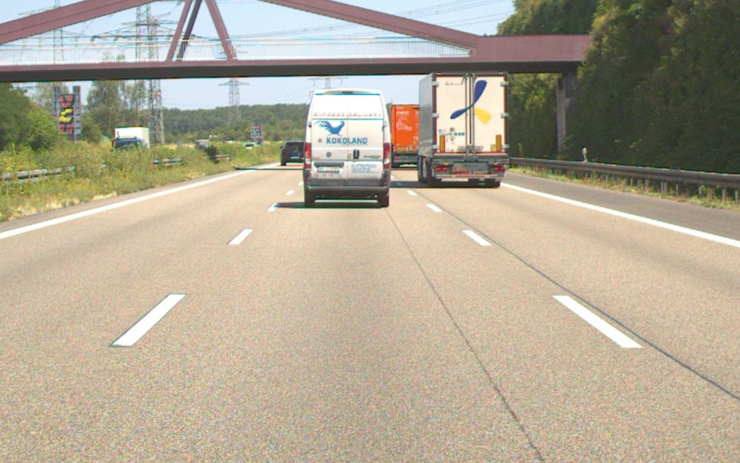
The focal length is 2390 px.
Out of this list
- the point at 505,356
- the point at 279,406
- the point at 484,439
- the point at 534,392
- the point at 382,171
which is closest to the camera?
the point at 484,439

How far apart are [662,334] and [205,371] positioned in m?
4.70

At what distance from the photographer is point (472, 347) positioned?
1762 centimetres

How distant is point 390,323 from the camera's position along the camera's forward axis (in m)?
19.7

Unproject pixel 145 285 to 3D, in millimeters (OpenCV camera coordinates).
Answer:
(-2338, 559, 24857)

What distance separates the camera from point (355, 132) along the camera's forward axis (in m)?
54.1

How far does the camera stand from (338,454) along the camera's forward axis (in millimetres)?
11584

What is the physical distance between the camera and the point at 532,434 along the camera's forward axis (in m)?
12.5

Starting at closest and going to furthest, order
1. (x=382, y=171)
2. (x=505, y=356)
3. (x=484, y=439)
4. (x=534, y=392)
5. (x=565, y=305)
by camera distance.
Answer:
1. (x=484, y=439)
2. (x=534, y=392)
3. (x=505, y=356)
4. (x=565, y=305)
5. (x=382, y=171)

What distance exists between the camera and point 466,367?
52.4 ft

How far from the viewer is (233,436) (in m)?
12.4

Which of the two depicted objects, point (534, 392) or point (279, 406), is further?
point (534, 392)

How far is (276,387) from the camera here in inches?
579

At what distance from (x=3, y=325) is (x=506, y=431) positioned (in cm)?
770

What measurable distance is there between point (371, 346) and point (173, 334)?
1.65m

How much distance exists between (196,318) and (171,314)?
0.25 m

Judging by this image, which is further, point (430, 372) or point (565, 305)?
point (565, 305)

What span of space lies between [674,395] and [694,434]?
192 cm

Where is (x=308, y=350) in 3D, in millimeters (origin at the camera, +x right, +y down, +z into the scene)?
(-446, 853, 17254)

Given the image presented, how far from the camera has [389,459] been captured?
11.3m

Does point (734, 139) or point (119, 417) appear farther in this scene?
point (734, 139)

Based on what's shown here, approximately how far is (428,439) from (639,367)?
4.42 meters

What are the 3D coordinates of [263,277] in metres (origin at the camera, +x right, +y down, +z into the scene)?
(-1.18, 0.51, 26.27)
